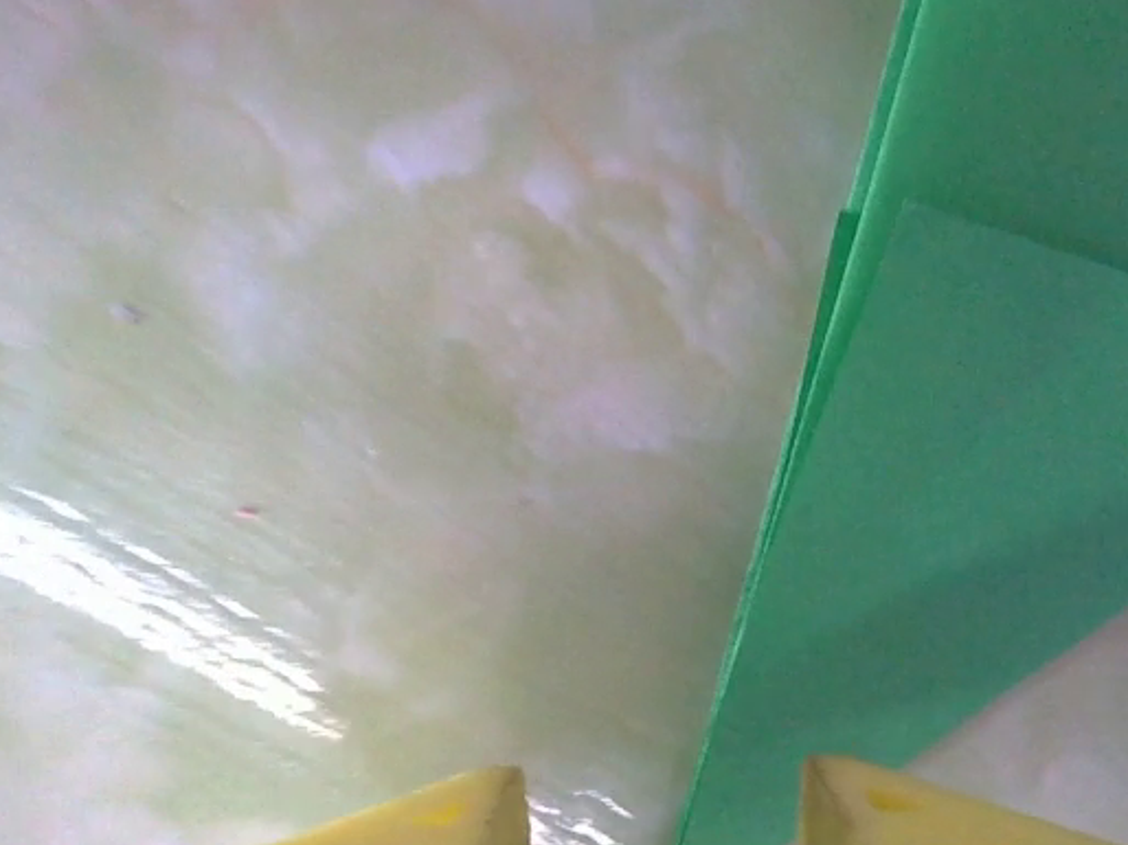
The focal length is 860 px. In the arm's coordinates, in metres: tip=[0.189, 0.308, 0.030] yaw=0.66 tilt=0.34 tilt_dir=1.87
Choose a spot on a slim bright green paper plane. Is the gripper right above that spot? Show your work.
Slim bright green paper plane: pixel (1076, 356)
Where the gripper would land: (643, 727)
Error right in the image: about 0.057 m
Error up in the image: about 0.047 m
Image right, in the arm's axes = (cos(yaw), sin(yaw)) = (cos(0.66), sin(0.66)) = (0.790, 0.613)
Image up, in the arm's axes = (-sin(yaw), cos(yaw)) = (-0.613, 0.790)
Move = error right * image right + error up * image up = 0.057 * (0.790, 0.613) + 0.047 * (-0.613, 0.790) = (0.016, 0.072) m
Target = tip + move = (0.189, 0.308) + (0.016, 0.072) = (0.205, 0.380) m
Length of the move = sqrt(0.016^2 + 0.072^2) = 0.074 m
Lined up (within 0.02 m)? 0.074 >= 0.02, so no
